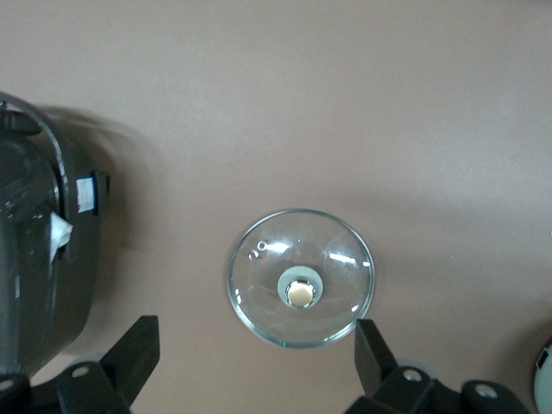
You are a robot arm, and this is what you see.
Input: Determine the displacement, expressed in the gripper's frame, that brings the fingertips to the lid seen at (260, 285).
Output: 2.2 cm to the left, then 9.7 cm down, then 38.9 cm forward
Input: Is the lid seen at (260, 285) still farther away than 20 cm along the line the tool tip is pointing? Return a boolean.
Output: true
